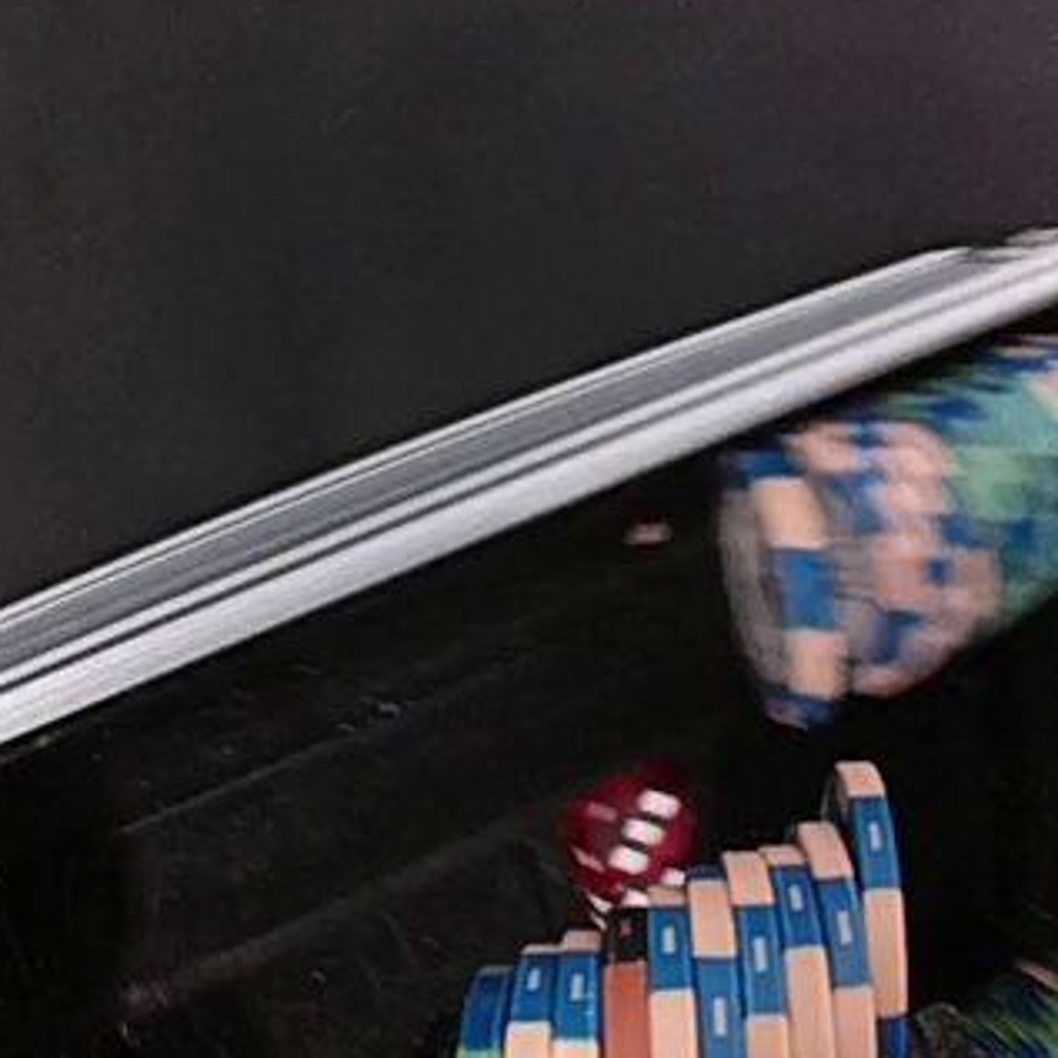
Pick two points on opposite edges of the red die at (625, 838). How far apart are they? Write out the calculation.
True span ≈ 2.0 cm
Endpoints: (573, 865), (692, 806)
Apparent span = √((692 - 573)² + (865 - 806)²) = 133 px
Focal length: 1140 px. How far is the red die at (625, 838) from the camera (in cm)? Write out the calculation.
Depth = focal length × true span / apparent span = 1140 × 2.0 / 133 = 17.1 cm
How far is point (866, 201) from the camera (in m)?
0.181
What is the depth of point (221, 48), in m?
0.124
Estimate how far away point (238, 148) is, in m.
0.128
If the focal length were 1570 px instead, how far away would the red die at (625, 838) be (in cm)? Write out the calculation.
Depth = focal length × true span / apparent span = 1570 × 2.0 / 133 = 23.6 cm
